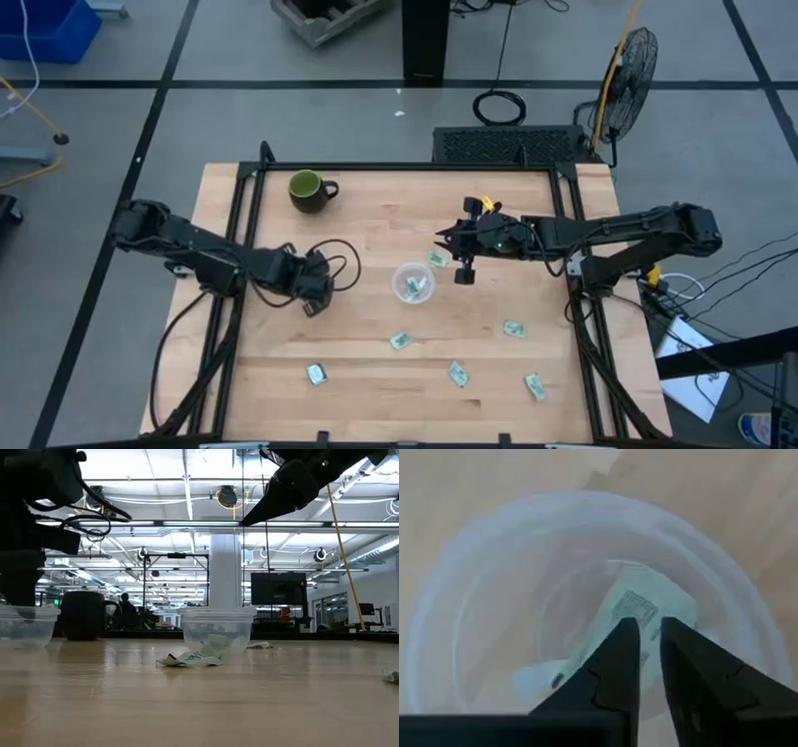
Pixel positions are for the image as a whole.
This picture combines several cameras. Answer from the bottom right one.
1. teleop check: sideways distance from claw to the Stevia packet at (636, 601) (centimeters)? Format: JSON Use signs: + is right.
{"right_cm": -0.1}
2. Depth estimate for the Stevia packet at (636, 601), please. (Unit: centimeters) Format: JSON
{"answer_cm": 13.9}
